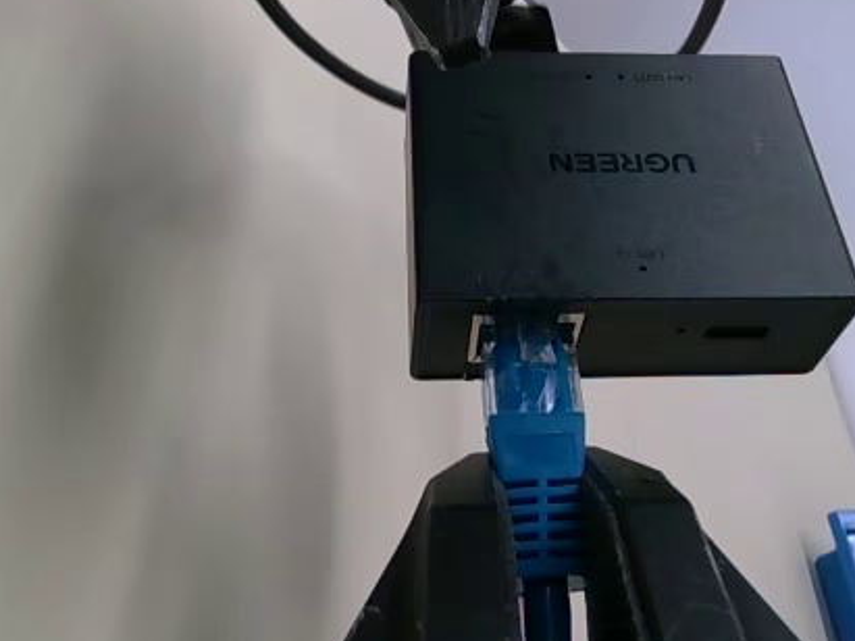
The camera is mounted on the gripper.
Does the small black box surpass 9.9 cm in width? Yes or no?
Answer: No.
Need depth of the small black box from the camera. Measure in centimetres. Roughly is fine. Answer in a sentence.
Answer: The distance from the camera to the small black box is 11 cm.
